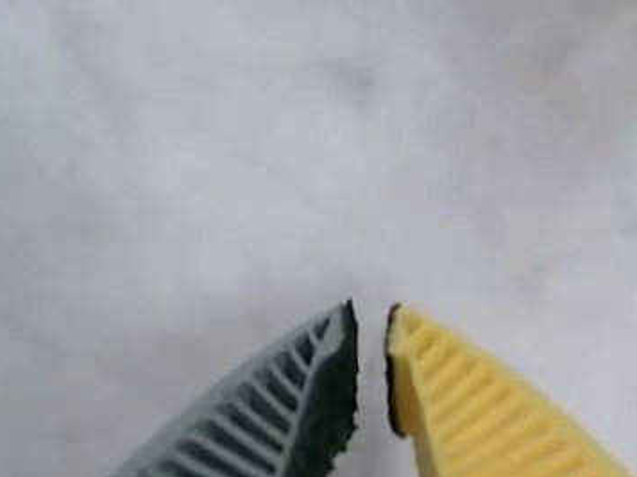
Estimate depth: point (285, 122). (Unit: cm) Answer in JSON. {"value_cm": 15.4}
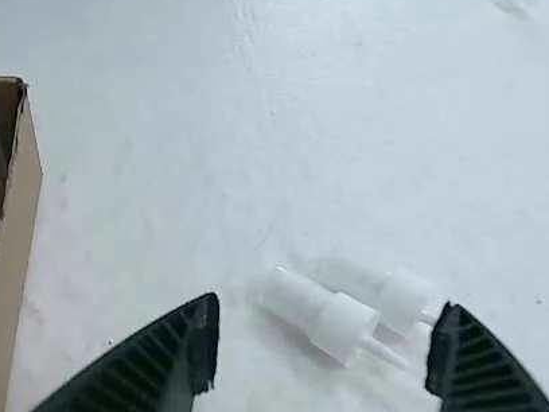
Estimate depth: point (132, 119). (Unit: cm) Answer in JSON. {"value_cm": 29.8}
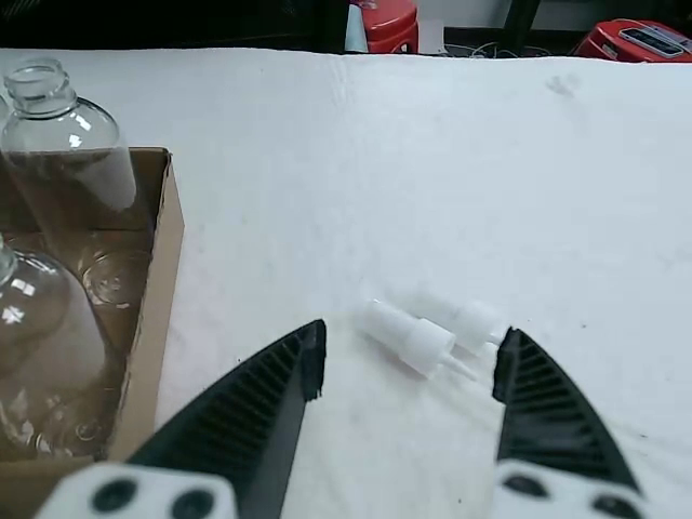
Estimate depth: point (413, 504). (Unit: cm) Answer in JSON. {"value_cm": 18.7}
